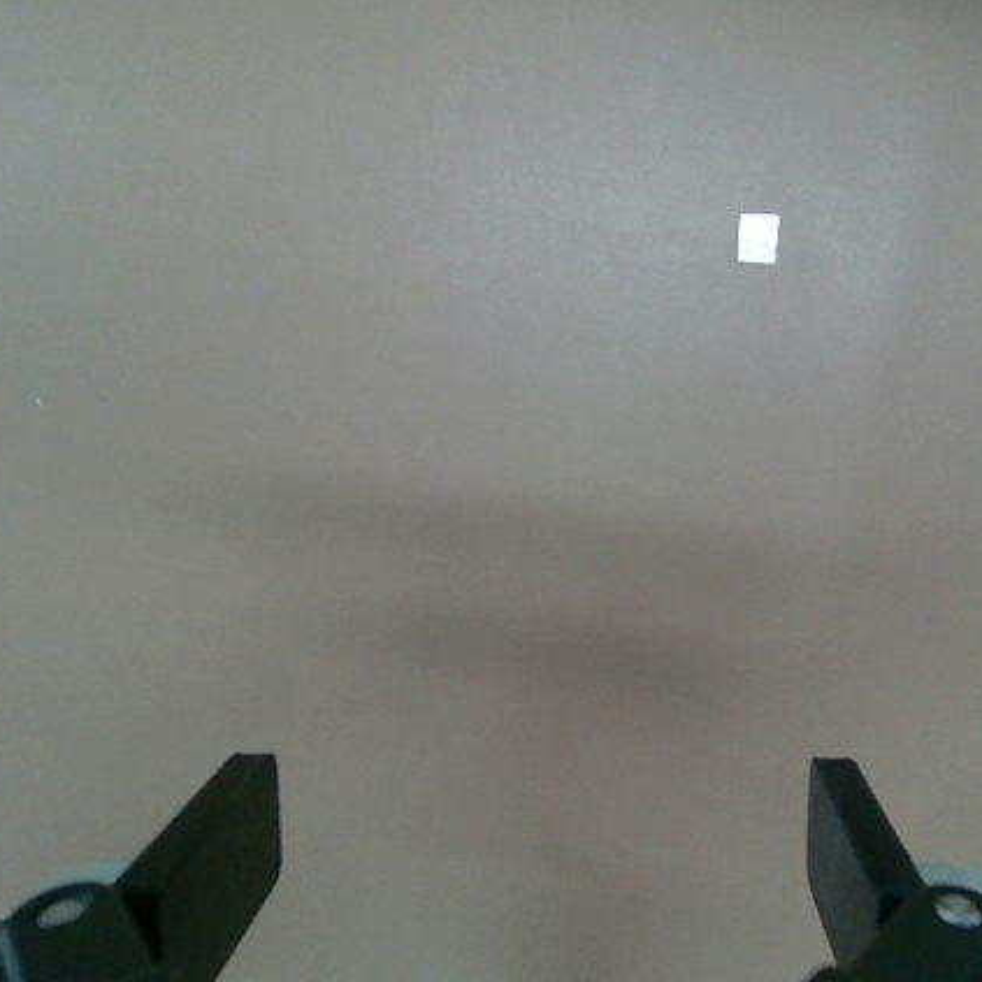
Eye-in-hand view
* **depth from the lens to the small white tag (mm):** 556
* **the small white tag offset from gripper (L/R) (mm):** right by 106
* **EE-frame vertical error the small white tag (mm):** up by 156
